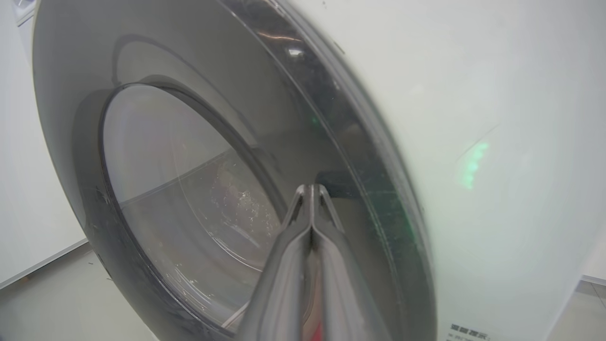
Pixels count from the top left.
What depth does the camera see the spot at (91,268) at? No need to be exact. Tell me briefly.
Roughly 31 inches from the viewpoint.
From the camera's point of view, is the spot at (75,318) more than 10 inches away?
Yes.
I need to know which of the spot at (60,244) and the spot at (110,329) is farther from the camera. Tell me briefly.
The spot at (60,244), by depth.
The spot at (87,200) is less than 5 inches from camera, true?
No.
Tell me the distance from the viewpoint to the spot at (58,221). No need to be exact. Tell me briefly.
29 inches.
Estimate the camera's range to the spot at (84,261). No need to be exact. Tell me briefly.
It's roughly 33 inches from the lens.
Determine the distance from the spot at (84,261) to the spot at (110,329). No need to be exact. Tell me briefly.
Roughly 16 inches in a straight line.
